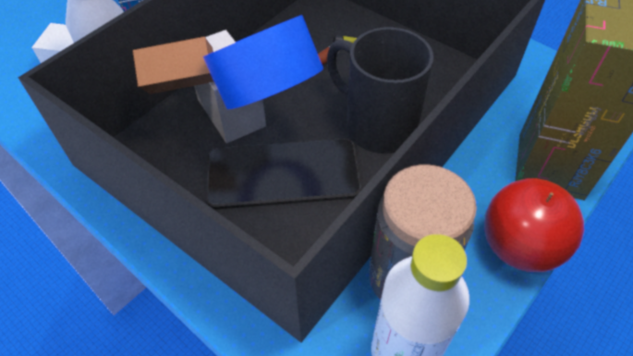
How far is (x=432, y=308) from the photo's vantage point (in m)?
0.308

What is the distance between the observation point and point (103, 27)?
48.4 centimetres

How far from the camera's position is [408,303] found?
12.38 inches

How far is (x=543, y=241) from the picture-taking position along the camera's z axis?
0.413 meters

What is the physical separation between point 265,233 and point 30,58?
1.261 feet

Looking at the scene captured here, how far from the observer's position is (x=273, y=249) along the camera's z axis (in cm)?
47.9

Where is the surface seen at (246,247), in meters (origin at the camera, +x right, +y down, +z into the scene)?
(-0.047, 0.047, 0.354)

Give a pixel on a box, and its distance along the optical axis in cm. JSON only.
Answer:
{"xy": [599, 88], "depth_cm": 40.4}

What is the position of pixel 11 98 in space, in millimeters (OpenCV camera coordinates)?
(-342, -89, 600)

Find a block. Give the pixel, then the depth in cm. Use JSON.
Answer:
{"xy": [173, 66], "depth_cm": 47.3}

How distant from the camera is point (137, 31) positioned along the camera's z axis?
51.4 cm

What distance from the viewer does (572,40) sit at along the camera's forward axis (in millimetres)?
419

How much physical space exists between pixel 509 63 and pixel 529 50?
118mm

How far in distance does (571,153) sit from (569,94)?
0.229ft

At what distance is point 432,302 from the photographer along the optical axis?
0.306 meters

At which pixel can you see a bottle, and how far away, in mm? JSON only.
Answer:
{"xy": [420, 311], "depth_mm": 311}

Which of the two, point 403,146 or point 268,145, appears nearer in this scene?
point 403,146

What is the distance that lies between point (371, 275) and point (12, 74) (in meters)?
0.485
